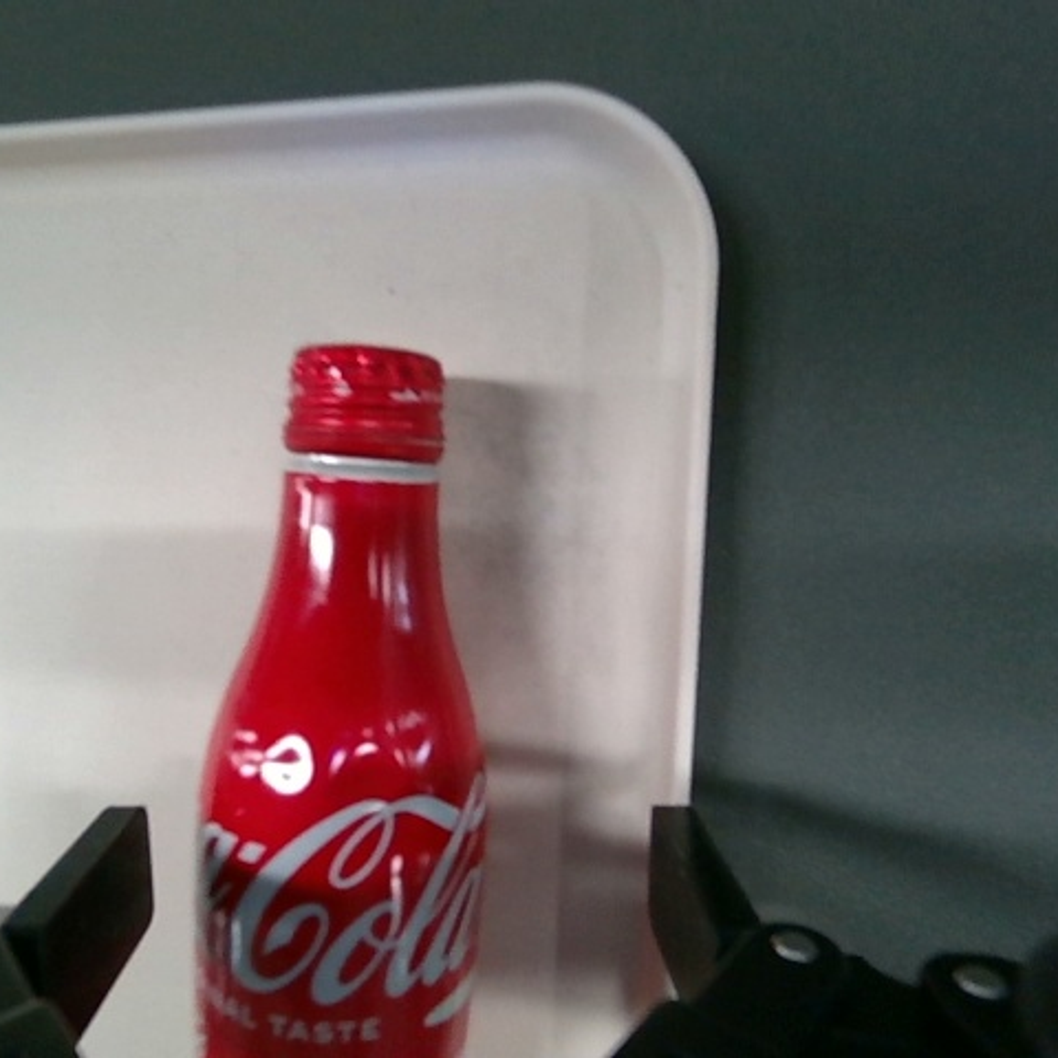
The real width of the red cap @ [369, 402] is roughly 2.6cm.
